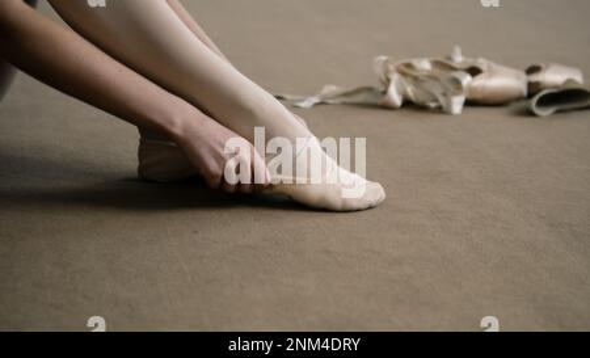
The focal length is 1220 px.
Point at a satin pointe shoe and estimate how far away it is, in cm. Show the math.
Pixel: (488, 79)
Opposite edges: (433, 59), (526, 96)
Span in pixels = √((526 - 433)² + (96 - 59)²) = 100 px
True span ≈ 18.0 cm
Depth = focal length · true span / span in pixels = 1220 · 18.0 / 100 = 219.6 cm
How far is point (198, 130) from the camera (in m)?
1.602
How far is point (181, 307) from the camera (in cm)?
140.4
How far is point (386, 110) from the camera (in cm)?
215.0
